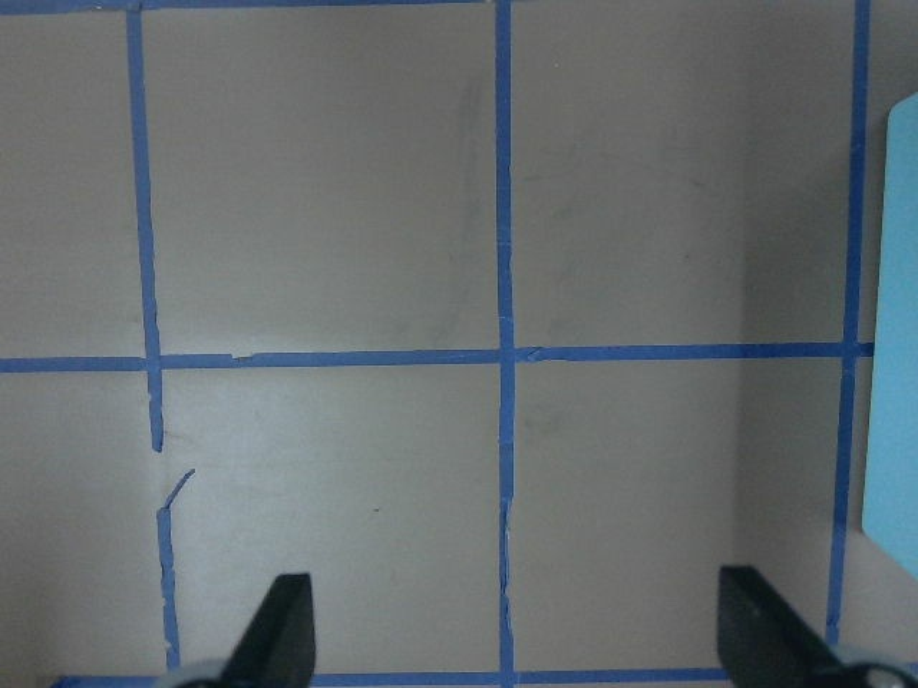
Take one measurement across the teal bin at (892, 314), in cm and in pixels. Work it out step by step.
Real size ~ 29.4 cm
Opposite edges: (890, 111), (890, 555)
Size in pixels = 555 - 111 = 444 px
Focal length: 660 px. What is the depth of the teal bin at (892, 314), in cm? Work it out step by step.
Depth = focal length * real size / size in pixels = 660 * 29.4 / 444 = 43.7 cm
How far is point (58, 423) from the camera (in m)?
0.467
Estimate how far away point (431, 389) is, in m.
0.463
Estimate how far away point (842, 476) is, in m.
0.470
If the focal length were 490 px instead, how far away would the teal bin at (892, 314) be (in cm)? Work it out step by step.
Depth = focal length * real size / size in pixels = 490 * 29.4 / 444 = 32.4 cm
